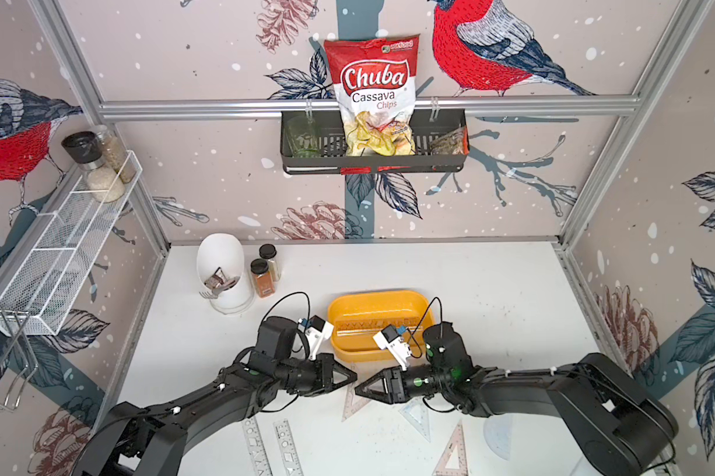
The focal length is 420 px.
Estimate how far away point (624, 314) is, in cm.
103.2
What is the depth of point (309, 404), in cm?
91.7
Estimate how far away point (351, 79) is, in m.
0.817
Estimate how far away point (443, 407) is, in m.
0.914
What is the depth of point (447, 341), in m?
0.724
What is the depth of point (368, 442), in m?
0.863
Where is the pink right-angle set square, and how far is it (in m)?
(456, 443), 0.862 m
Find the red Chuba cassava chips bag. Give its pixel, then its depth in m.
(374, 79), 0.819 m
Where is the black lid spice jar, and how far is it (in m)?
(85, 147), 0.785 m
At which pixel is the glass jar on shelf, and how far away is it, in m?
(115, 154), 0.864 m
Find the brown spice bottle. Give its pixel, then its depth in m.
(263, 277), 1.053 m
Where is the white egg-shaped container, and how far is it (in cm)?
(223, 271), 108.2 cm
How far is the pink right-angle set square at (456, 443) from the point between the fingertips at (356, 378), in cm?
24.8
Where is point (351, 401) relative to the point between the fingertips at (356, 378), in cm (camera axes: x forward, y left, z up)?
-1.9, 1.0, -4.1
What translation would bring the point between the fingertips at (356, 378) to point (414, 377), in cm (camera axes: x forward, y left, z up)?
-5.1, -10.7, 1.4
